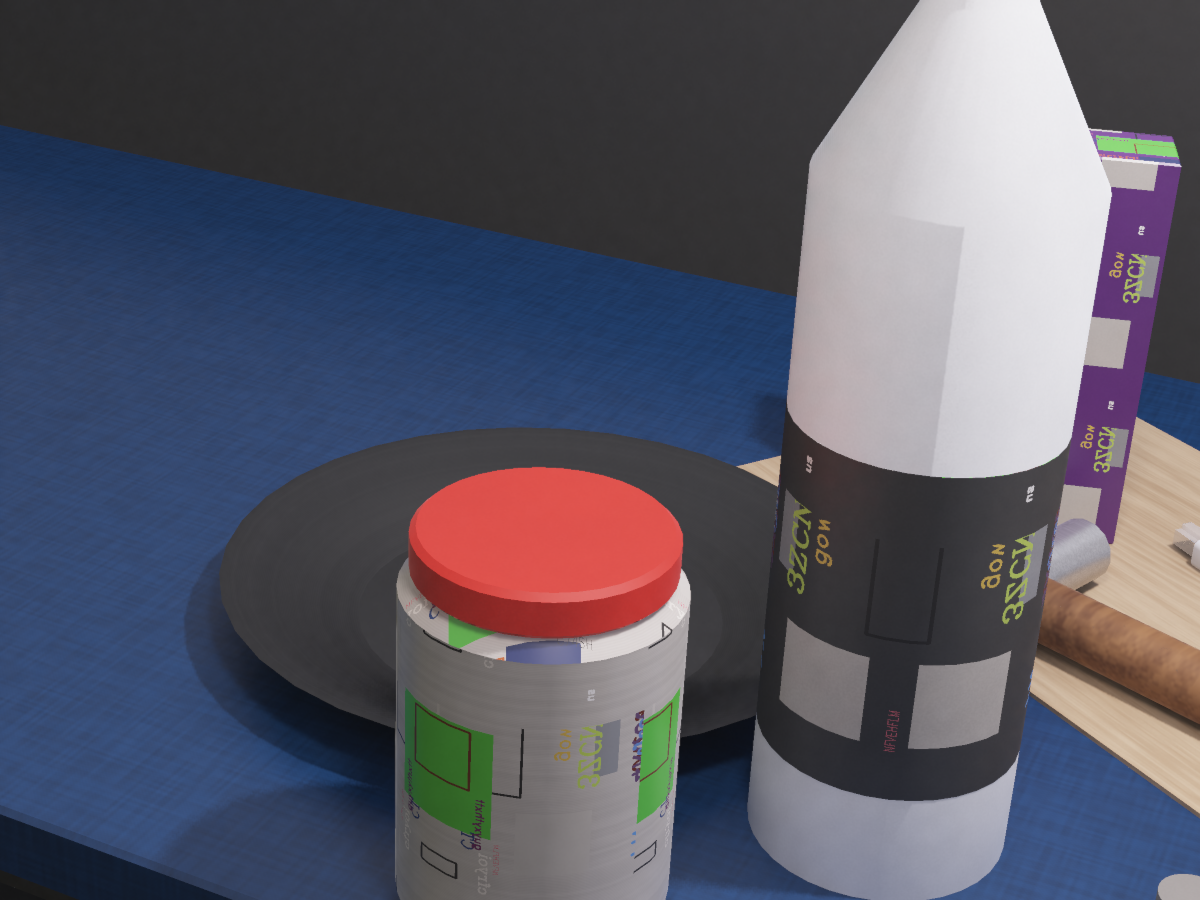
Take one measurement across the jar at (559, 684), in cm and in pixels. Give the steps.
Real size ≈ 8.5 cm
Edge pixels: (396, 683), (683, 685)
Size in the image = √((683 − 396)² + (685 − 683)²) = 287 px
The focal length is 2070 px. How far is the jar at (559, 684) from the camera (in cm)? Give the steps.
Distance from the camera = focal length × real size / size in the image = 2070 × 8.5 / 287 = 61.3 cm
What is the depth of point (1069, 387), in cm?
61.0
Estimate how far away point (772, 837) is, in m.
0.687
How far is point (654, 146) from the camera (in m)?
1.276
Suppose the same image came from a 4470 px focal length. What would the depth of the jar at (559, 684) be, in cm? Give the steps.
Distance from the camera = focal length × real size / size in the image = 4470 × 8.5 / 287 = 132.4 cm
